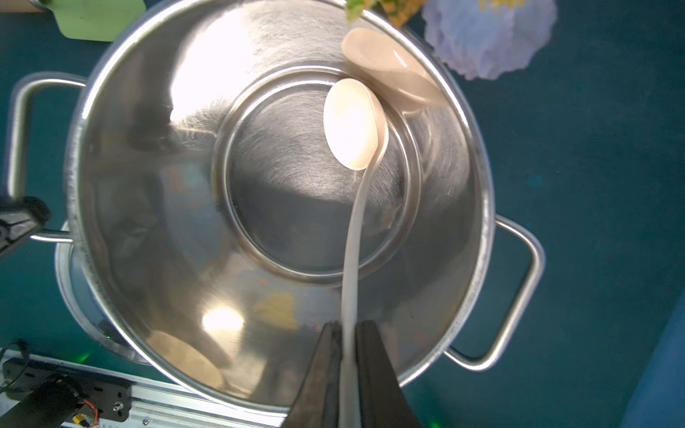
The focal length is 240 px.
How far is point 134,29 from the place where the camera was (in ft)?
0.42

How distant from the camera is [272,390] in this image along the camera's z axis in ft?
0.62

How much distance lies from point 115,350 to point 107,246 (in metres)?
0.33

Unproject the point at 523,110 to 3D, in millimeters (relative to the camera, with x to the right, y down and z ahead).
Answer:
(221, -107, 291)

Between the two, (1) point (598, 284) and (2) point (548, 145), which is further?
(1) point (598, 284)

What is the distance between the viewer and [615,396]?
1.196ft

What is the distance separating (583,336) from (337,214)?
0.39 m

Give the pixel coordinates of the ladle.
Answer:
[352, 126]

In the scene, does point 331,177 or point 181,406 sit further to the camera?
point 181,406

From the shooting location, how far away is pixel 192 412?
0.40 m

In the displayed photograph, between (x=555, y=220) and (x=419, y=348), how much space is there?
0.909 feet

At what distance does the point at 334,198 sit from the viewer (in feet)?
1.03

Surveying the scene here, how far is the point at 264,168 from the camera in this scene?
1.016 ft

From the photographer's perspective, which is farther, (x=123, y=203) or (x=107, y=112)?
(x=123, y=203)

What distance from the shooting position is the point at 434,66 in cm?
13.0

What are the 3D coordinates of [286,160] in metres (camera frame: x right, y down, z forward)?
(-0.071, -0.053, 0.307)

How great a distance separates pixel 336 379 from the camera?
66 millimetres

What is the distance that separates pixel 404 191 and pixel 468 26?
220 mm

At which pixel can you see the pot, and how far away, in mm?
(148, 148), 191 mm
